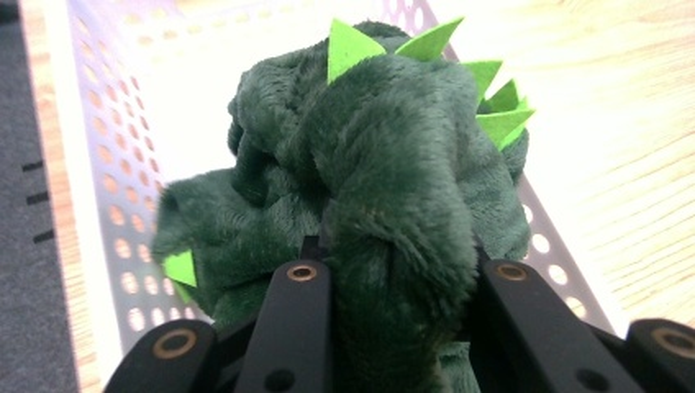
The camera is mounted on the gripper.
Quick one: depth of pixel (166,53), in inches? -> 8.4
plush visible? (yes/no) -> Yes.
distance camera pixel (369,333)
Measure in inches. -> 2.8
